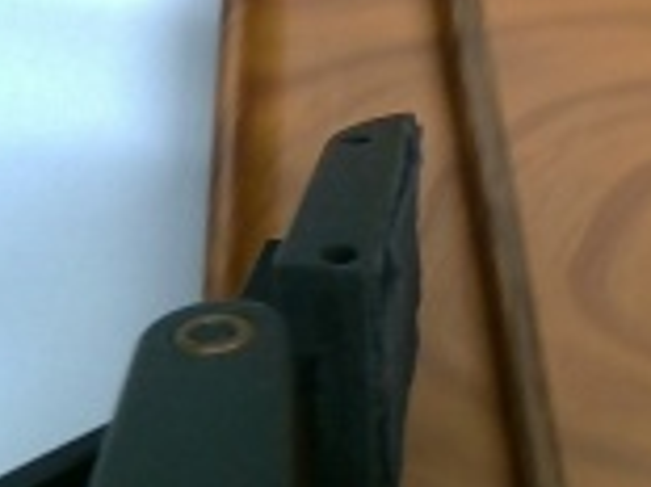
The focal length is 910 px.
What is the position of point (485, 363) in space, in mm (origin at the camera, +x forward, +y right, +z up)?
(125, 22, -16)

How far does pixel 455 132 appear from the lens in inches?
5.28

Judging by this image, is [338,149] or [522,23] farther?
[522,23]

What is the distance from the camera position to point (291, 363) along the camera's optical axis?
73mm

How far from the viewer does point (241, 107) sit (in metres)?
0.124

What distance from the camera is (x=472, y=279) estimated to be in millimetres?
128

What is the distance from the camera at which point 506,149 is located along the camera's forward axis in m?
0.134

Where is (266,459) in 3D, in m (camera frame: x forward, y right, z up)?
(0.063, -0.004, -0.014)

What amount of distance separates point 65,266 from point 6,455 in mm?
23

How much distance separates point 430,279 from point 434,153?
1.9cm

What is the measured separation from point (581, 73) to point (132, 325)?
0.255 feet

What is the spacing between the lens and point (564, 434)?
12.5 cm

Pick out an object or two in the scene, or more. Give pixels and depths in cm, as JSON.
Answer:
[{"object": "chopstick", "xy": [459, 6], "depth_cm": 14.0}]

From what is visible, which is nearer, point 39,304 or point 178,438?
point 178,438

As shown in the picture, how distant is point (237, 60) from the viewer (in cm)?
12.0

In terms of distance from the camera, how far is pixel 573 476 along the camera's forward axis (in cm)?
12.3

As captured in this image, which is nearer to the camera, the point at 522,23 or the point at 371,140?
the point at 371,140
